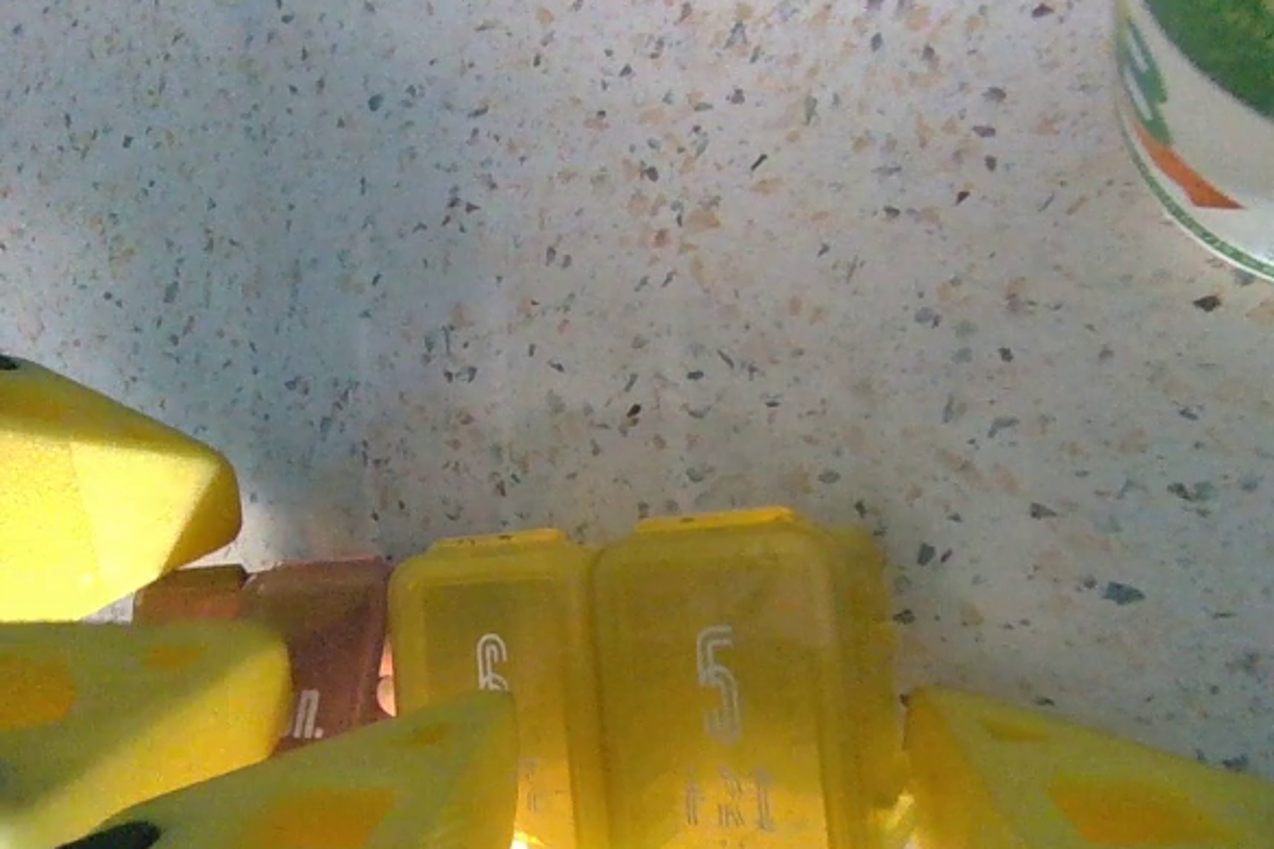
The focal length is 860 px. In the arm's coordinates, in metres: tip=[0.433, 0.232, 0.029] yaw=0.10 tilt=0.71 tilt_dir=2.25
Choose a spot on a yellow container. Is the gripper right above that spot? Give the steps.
Yellow container: pixel (730, 745)
Spot straight below the gripper: (712, 732)
Offset right in the image ≈ 0.005 m
Offset up in the image ≈ 0.000 m
Image right, in the arm's axes = (cos(yaw), sin(yaw)) = (cos(0.10), sin(0.10)) = (0.995, 0.100)
Image up, in the arm's axes = (-sin(yaw), cos(yaw)) = (-0.100, 0.995)
Move = offset right * image right + offset up * image up = 0.005 * (0.995, 0.100) + 0.000 * (-0.100, 0.995) = (0.005, 0.001) m
New position = tip + move = (0.433, 0.232) + (0.005, 0.001) = (0.438, 0.233) m
Length of the move = sqrt(0.005^2 + 0.001^2) = 0.005 m
Lined up (within 0.02 m)? 0.005 < 0.02, so yes
